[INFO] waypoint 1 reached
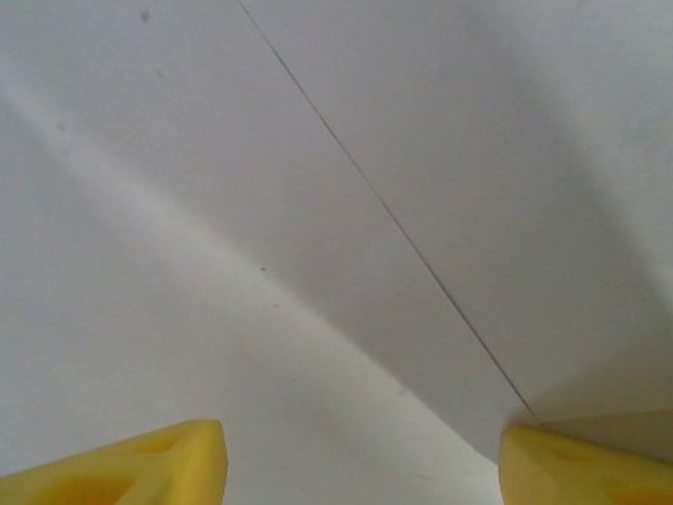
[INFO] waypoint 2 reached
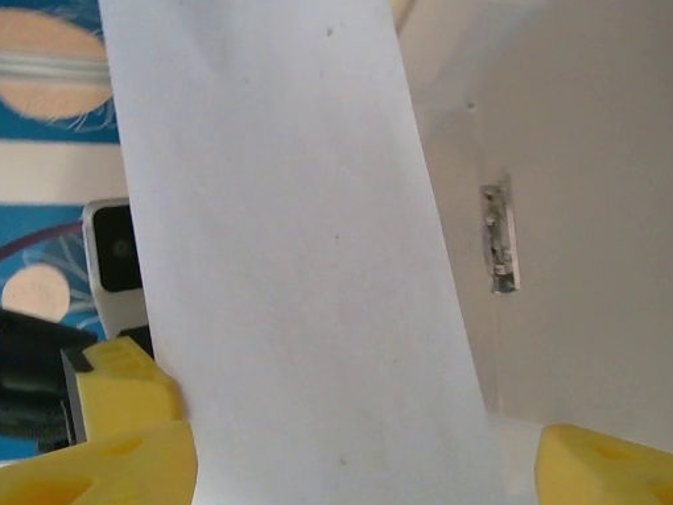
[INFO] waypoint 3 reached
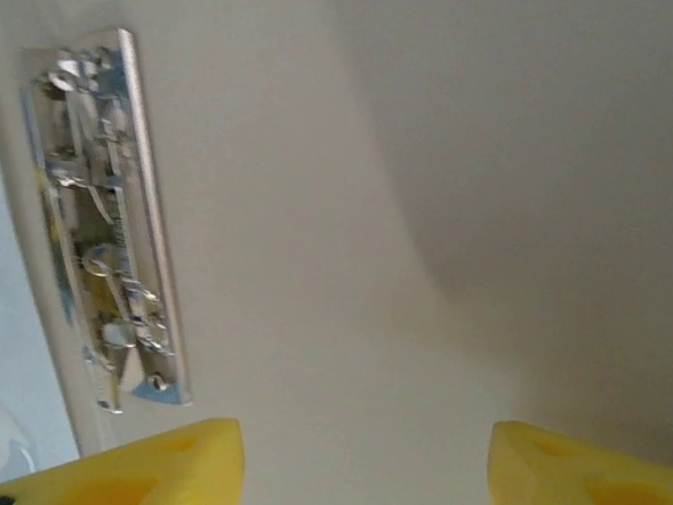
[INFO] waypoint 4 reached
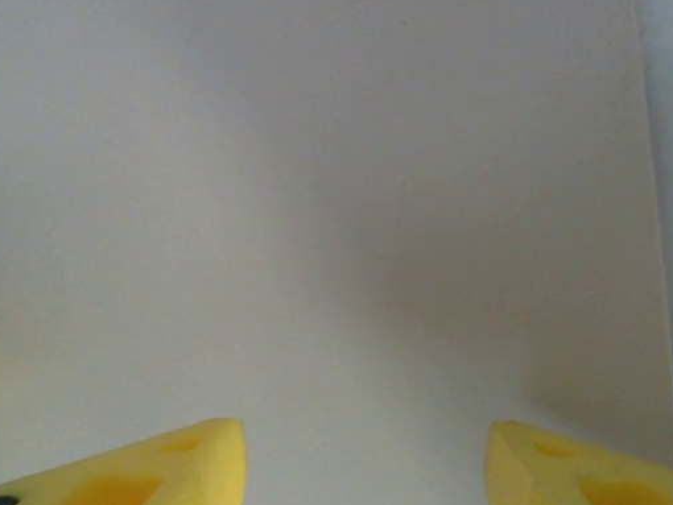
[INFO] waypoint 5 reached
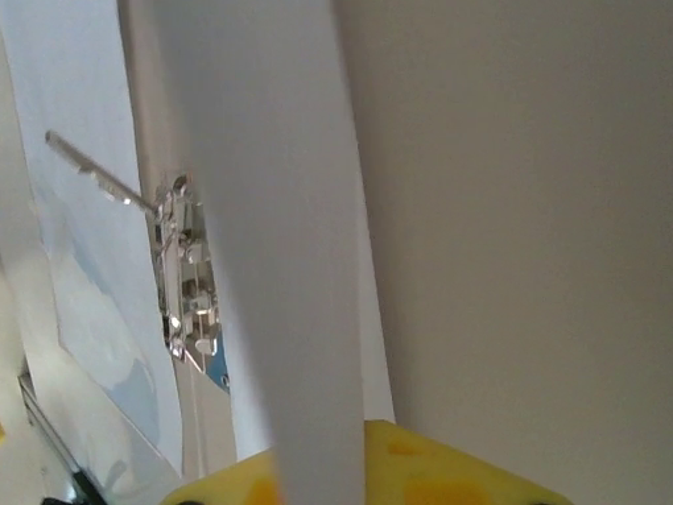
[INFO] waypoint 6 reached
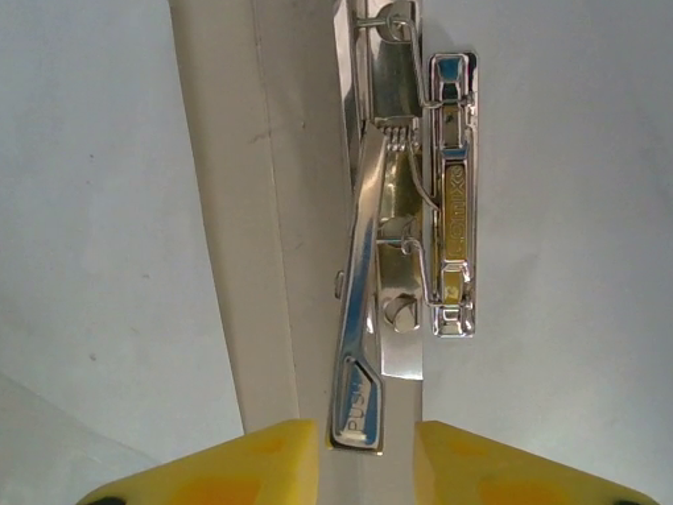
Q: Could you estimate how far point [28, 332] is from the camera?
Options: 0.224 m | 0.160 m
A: 0.160 m
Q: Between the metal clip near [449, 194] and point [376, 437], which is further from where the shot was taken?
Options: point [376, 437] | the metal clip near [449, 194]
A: the metal clip near [449, 194]
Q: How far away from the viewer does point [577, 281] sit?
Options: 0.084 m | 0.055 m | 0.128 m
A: 0.128 m
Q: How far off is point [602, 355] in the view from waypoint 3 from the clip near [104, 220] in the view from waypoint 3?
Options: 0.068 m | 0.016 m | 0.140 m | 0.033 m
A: 0.140 m
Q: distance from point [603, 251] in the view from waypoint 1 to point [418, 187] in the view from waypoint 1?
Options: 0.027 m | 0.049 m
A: 0.027 m
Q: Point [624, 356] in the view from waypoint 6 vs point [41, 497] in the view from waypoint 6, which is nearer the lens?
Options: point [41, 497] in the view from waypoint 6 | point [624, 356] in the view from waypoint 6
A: point [624, 356] in the view from waypoint 6
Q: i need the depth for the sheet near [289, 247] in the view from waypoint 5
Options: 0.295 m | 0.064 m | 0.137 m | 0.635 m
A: 0.137 m
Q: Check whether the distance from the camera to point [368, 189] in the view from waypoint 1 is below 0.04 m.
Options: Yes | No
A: No
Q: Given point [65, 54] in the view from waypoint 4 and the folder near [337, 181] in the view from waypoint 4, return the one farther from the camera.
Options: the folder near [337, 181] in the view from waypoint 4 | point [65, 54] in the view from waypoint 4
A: point [65, 54] in the view from waypoint 4
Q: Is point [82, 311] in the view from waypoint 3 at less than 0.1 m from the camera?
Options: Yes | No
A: No
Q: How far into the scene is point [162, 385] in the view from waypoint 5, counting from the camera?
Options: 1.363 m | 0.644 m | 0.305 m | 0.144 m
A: 0.305 m
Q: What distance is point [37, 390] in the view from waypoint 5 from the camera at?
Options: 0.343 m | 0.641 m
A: 0.641 m
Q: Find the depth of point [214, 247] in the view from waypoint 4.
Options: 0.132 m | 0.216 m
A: 0.132 m
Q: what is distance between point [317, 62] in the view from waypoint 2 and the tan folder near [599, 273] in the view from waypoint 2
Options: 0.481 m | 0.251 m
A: 0.251 m
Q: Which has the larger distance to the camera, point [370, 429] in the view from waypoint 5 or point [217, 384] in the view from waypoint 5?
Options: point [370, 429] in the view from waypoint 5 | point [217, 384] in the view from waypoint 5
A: point [217, 384] in the view from waypoint 5
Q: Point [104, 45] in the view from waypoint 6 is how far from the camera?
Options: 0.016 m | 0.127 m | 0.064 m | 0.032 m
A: 0.127 m
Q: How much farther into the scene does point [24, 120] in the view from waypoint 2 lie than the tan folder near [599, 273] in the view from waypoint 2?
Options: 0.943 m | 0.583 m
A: 0.583 m
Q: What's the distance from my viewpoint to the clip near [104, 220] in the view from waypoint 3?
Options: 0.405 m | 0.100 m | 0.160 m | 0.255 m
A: 0.160 m
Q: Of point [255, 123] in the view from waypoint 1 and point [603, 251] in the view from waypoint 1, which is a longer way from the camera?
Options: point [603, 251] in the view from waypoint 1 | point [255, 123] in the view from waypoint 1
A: point [255, 123] in the view from waypoint 1
